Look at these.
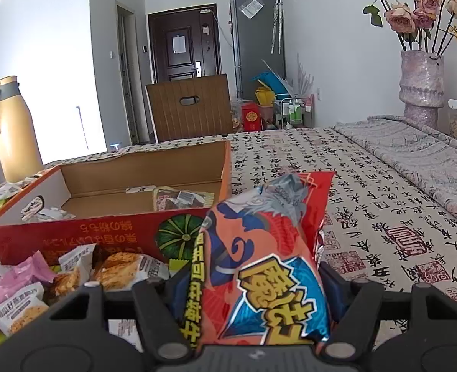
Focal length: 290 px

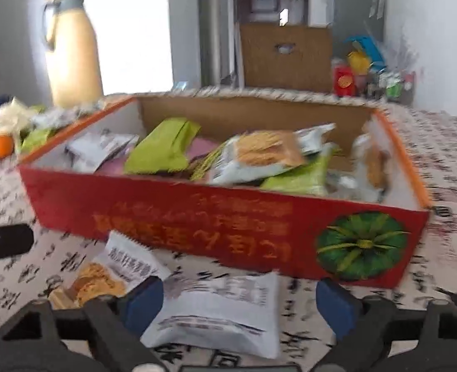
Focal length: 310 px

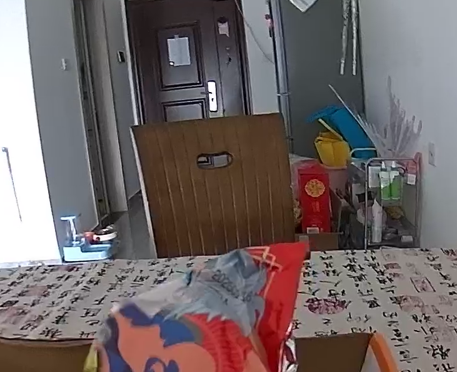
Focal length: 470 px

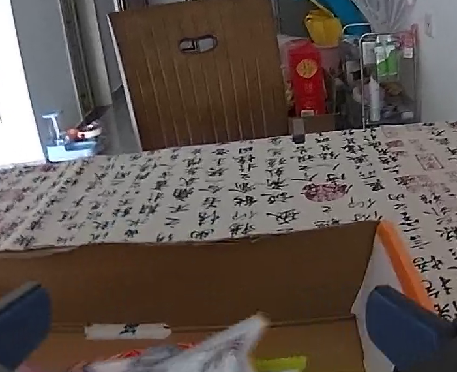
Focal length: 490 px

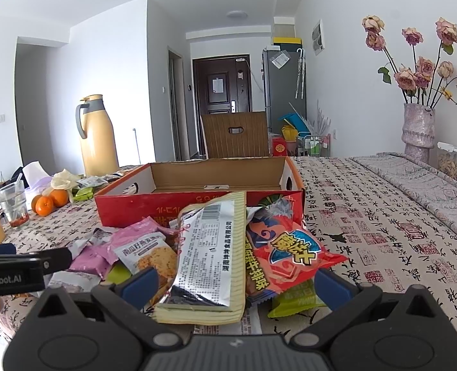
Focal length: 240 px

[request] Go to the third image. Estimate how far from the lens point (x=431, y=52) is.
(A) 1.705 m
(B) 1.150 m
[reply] A
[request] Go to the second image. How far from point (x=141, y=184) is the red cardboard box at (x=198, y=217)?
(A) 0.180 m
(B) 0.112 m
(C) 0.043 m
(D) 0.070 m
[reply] C
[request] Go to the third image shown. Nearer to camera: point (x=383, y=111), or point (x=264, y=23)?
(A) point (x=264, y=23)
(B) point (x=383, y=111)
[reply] B
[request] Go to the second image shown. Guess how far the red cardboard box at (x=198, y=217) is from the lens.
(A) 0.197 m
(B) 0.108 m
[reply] A
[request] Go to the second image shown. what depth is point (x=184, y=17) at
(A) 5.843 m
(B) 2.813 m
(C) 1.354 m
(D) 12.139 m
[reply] B
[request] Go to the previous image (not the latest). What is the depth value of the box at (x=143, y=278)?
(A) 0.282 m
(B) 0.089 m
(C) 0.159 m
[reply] A
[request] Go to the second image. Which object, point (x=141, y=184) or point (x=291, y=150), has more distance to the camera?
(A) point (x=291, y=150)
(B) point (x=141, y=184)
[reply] A
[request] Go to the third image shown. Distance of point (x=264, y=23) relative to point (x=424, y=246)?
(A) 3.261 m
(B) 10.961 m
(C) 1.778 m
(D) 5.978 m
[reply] A
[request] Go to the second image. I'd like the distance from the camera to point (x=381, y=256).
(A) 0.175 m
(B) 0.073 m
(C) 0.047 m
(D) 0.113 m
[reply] A
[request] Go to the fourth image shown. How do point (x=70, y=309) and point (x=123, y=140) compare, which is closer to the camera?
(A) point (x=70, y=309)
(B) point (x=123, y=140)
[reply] A
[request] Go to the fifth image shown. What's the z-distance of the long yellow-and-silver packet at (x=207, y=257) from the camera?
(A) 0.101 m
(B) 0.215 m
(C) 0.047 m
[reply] B
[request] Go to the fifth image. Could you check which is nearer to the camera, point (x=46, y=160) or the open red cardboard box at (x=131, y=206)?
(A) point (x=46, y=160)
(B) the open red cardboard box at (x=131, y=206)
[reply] B
